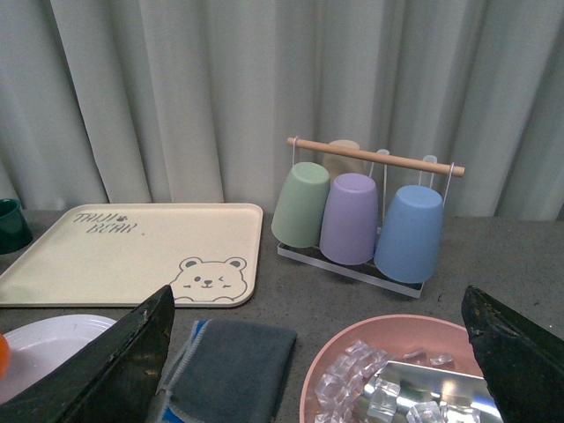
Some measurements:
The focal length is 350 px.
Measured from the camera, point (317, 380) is 289 millimeters away.
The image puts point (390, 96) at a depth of 612 millimeters.
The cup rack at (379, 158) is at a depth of 486 millimeters.
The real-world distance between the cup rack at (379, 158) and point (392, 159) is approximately 18 millimeters.
